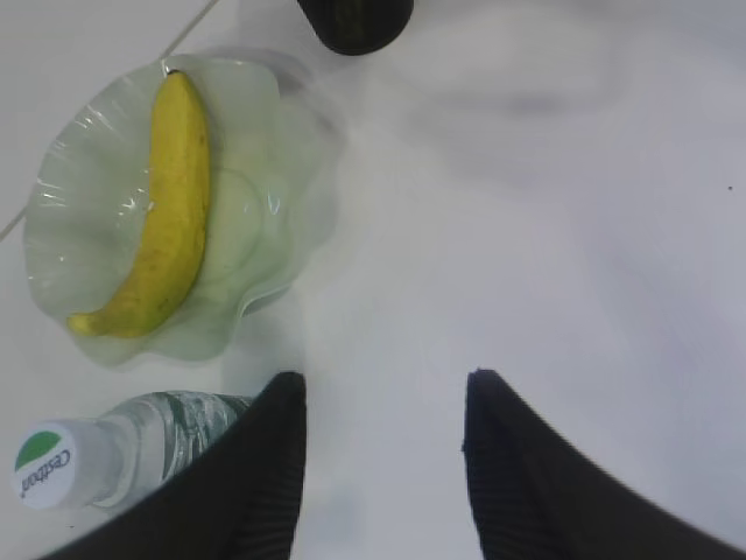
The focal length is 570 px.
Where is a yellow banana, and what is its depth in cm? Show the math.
Position in the image: (156, 286)
Edges: (116, 336), (205, 114)
Apparent size = sqrt((205 - 116)^2 + (336 - 114)^2) = 239 px
True size: about 16.6 cm
Distance = focal length * true size / apparent size = 570 * 16.6 / 239 = 39.6 cm
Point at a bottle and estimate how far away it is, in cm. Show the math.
Position in the image: (351, 26)
Edges: (312, 27), (403, 27)
Apparent size = 403 - 312 = 91 px
True size: about 6.6 cm
Distance = focal length * true size / apparent size = 570 * 6.6 / 91 = 41.3 cm
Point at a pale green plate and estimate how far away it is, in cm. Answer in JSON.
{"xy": [86, 209], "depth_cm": 42.1}
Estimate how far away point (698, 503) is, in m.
0.300
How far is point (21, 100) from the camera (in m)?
0.509
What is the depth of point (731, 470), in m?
0.300
